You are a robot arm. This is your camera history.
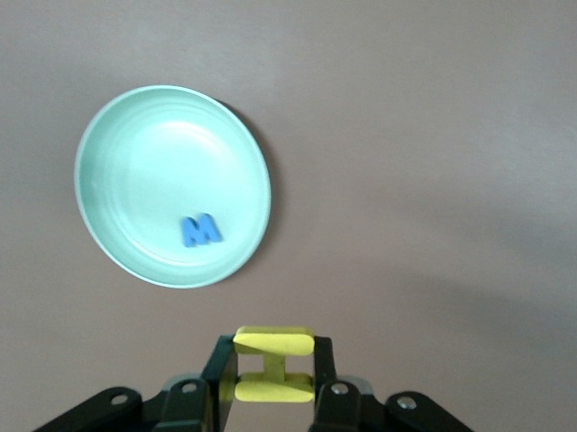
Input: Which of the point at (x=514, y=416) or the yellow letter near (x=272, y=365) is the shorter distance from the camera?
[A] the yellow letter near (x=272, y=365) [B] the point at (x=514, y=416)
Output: A
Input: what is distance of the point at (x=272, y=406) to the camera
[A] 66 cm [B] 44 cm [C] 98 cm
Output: B
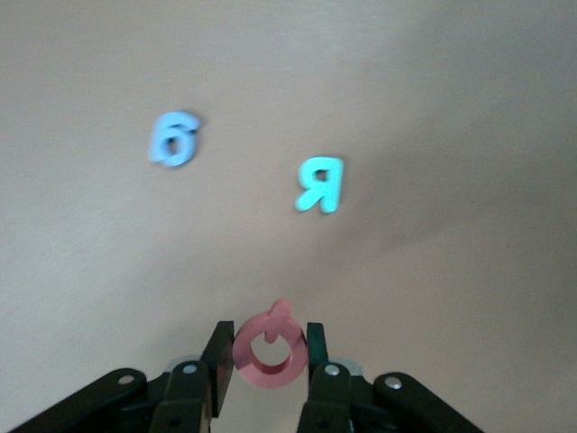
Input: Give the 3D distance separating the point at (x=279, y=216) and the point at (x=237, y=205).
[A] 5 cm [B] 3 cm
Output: B
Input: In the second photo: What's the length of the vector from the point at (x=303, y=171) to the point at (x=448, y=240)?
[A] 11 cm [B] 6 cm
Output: A
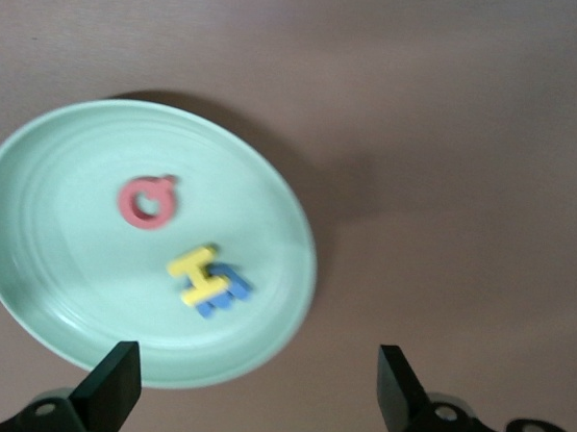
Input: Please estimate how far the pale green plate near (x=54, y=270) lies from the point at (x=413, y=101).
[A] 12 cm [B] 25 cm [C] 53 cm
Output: B
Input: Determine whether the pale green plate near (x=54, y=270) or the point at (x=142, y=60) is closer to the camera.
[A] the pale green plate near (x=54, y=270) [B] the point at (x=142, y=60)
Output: B
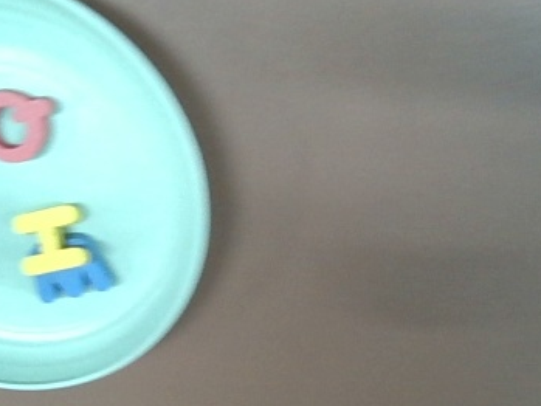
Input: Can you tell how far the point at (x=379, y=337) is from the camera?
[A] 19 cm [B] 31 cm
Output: B
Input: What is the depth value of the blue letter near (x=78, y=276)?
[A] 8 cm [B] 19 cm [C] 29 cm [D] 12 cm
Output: C
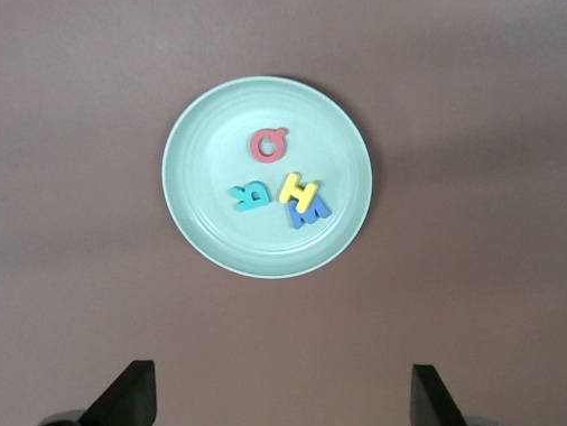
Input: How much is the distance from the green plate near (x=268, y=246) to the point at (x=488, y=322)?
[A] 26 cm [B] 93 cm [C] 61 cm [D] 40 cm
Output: A
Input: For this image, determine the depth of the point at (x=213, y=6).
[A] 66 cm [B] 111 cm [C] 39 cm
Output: C
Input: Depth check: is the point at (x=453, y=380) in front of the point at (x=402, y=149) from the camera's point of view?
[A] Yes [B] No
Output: B
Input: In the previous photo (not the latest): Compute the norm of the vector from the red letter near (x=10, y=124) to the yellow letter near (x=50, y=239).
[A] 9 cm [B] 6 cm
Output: B
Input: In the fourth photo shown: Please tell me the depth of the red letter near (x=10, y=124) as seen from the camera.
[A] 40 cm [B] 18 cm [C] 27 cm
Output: C
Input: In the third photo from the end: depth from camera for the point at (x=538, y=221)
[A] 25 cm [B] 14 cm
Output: A
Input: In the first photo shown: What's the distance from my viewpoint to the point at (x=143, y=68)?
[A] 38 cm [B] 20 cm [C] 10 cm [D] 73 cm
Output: A
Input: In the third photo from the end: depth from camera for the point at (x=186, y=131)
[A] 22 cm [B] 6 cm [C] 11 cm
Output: A
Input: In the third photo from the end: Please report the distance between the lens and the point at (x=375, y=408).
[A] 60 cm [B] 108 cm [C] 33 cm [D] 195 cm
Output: C
